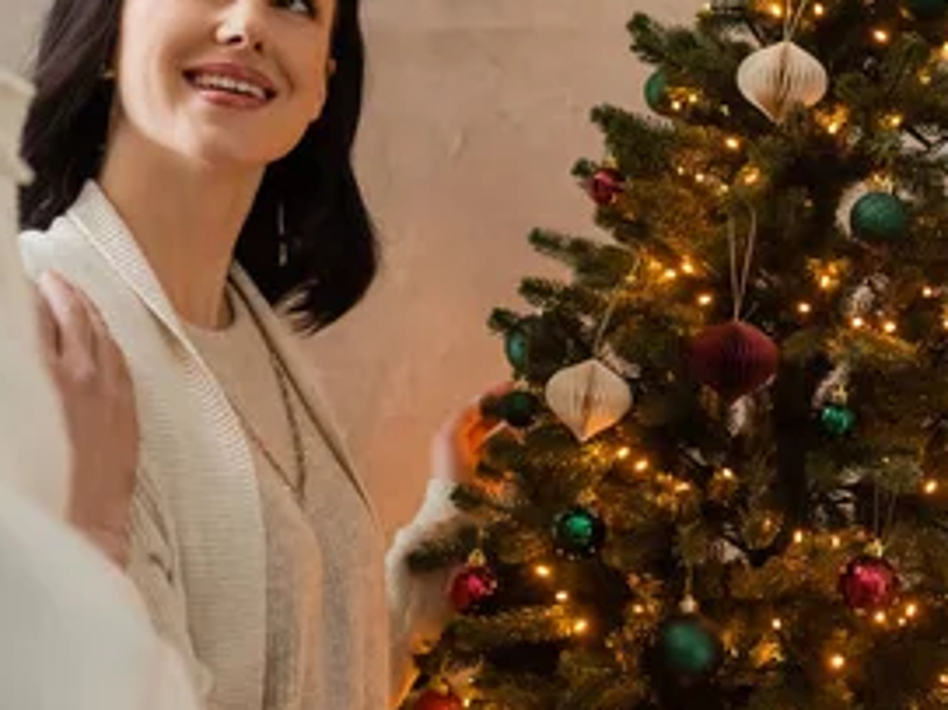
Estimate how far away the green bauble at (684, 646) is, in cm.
216.6
